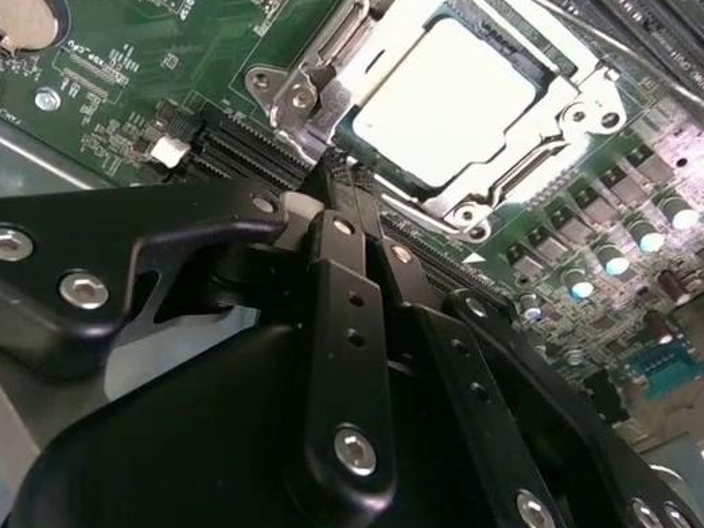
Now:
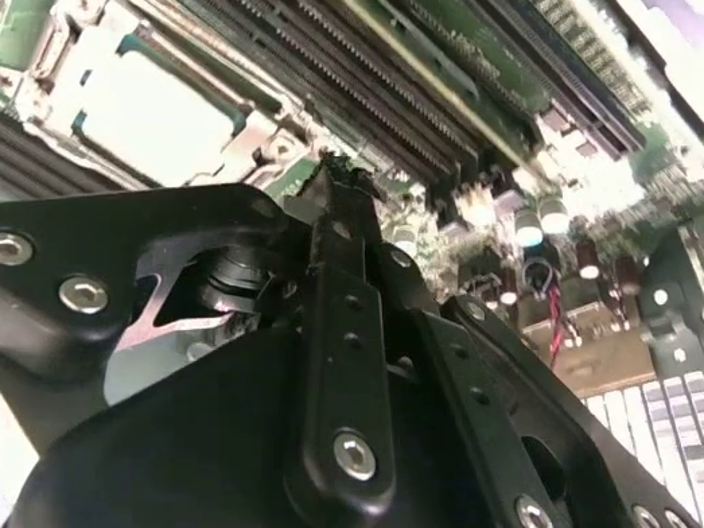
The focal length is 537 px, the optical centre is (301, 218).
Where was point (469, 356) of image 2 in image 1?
on the gripper
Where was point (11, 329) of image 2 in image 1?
moved
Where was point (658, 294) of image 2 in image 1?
out of view
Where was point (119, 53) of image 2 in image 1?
[426, 26]
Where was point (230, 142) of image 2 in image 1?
[521, 117]
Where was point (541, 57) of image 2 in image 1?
out of view
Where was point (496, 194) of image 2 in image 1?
out of view
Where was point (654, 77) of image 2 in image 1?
out of view
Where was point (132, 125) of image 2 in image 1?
[416, 111]
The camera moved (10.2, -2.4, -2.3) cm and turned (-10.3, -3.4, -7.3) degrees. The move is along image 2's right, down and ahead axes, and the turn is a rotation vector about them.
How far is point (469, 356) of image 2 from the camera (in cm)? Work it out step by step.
In image 1: it moves with the camera, so can't triangulate
Estimated depth ≈ 9.0 cm
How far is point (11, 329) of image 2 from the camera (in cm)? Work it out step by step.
In image 1: it moved, so can't triangulate
Estimated depth ≈ 6.5 cm
